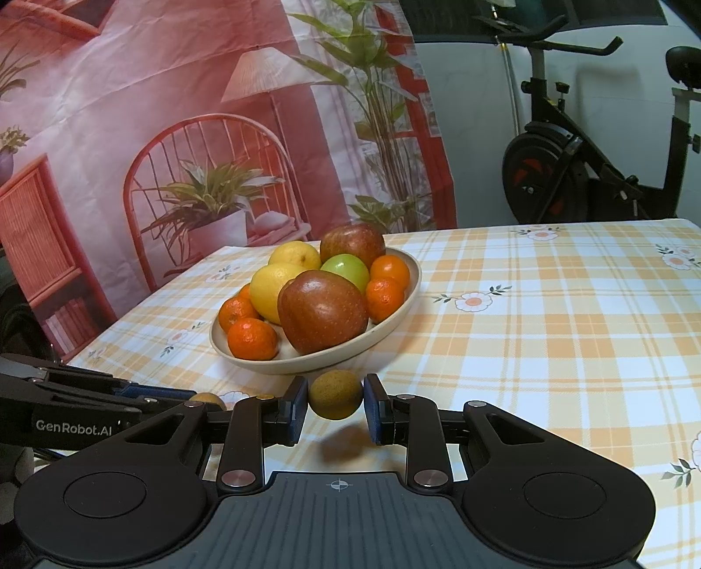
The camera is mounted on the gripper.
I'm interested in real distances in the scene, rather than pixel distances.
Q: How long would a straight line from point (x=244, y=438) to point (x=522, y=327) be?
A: Approx. 0.206 m.
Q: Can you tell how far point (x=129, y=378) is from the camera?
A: Approx. 0.304 m.
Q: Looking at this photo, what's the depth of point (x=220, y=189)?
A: Approx. 0.687 m.
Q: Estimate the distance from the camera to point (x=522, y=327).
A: Approx. 0.207 m.
